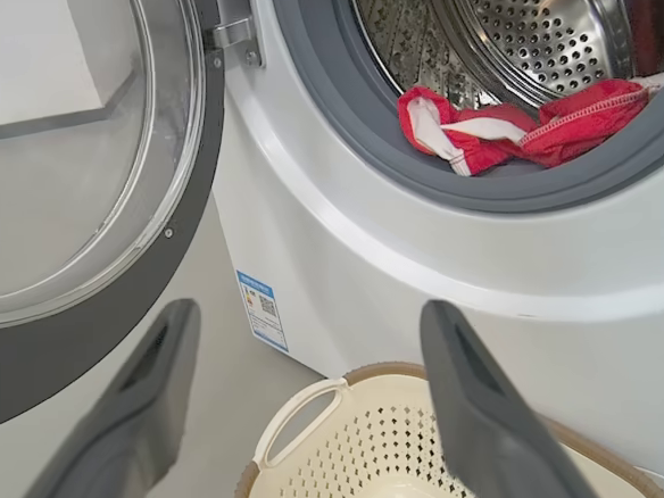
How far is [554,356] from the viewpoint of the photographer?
423 millimetres

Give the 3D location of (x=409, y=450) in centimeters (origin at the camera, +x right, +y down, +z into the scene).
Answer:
(7.7, 20.4, 56.1)

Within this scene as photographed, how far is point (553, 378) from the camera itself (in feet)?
1.427

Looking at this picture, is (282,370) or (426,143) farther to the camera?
(282,370)

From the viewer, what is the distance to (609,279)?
382mm

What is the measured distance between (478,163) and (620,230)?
11.6 centimetres

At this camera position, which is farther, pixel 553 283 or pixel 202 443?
pixel 202 443

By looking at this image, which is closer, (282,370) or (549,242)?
(549,242)

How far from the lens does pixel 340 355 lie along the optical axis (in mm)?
627

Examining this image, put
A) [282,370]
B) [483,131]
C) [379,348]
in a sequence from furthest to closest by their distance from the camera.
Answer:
[282,370], [379,348], [483,131]

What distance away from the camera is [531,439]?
0.074 meters

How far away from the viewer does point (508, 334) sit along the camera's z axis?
0.441 metres

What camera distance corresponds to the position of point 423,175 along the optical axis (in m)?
0.452

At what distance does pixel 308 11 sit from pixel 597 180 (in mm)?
255

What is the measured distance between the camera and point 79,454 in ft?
0.228

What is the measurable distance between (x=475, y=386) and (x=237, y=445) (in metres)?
0.614

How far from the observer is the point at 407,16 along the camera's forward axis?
0.710 m

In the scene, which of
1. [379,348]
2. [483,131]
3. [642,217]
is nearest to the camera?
[642,217]

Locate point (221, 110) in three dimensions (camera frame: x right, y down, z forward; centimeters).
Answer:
(-9.7, -11.9, 48.0)

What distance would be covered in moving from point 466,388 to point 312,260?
486 millimetres

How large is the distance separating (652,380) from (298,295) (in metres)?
0.348

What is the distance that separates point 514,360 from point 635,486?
0.390 ft

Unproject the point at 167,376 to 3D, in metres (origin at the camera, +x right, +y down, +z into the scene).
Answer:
(-0.026, 0.020, 0.085)
